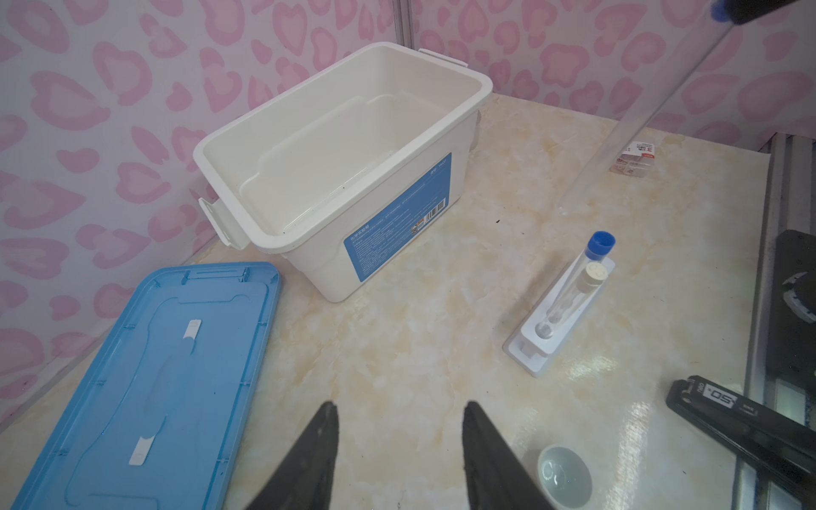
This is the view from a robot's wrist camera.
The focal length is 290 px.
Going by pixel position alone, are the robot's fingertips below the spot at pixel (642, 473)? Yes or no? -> no
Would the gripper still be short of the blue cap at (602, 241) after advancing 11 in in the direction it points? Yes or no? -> no
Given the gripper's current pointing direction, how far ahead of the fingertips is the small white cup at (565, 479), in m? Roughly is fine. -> 0.08 m
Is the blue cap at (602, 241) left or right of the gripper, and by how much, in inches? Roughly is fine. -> 6 in right
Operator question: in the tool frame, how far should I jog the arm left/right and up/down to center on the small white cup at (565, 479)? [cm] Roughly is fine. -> 16 cm right and 20 cm down
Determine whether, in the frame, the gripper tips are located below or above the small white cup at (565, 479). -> above
